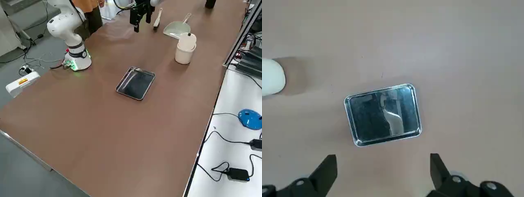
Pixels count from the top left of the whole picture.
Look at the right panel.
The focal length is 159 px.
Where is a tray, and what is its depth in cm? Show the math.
Position in the image: (383, 115)
Opposite edges: (349, 122), (417, 108)
Apparent size = √((417 − 349)² + (122 − 108)²) = 69 px
Actual size ≈ 26.6 cm
Distance = focal length × actual size / apparent size = 159 × 26.6 / 69 = 61.3 cm
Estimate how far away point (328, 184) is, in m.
0.125
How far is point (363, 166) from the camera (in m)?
0.640
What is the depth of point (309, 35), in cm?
57.2
